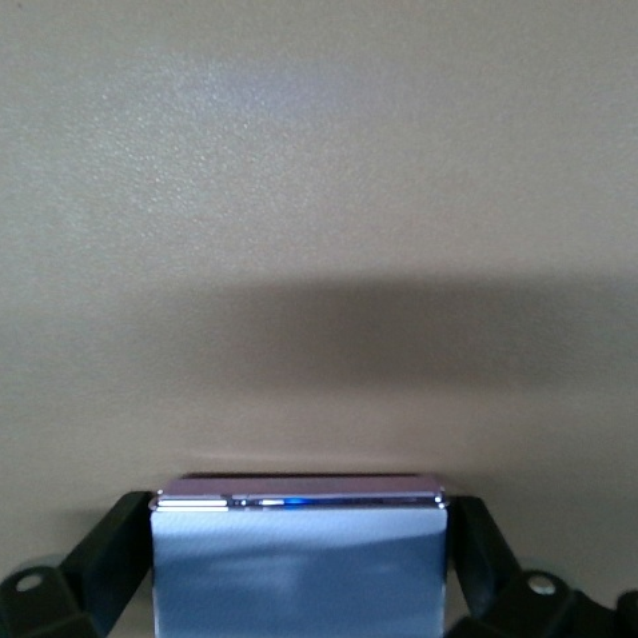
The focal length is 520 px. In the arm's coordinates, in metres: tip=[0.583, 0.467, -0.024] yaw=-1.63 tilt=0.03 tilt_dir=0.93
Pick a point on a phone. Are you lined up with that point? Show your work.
Phone: pixel (300, 567)
Spot straight below the gripper: (308, 510)
Offset right in the image ≈ 0.002 m
Offset up in the image ≈ 0.004 m
Image right, in the arm's axes = (cos(yaw), sin(yaw)) = (cos(-1.63), sin(-1.63)) = (-0.059, -0.998)
Image up, in the arm's axes = (-sin(yaw), cos(yaw)) = (0.998, -0.059)
Move = offset right × image right + offset up × image up = 0.002 × (-0.059, -0.998) + 0.004 × (0.998, -0.059) = (0.004, -0.002) m
New position = tip + move = (0.583, 0.467) + (0.004, -0.002) = (0.587, 0.465) m
Distance to move = √(0.004² + (-0.002)²) = 0.004 m
Lined up (within 0.02 m)? 0.004 < 0.02, so yes
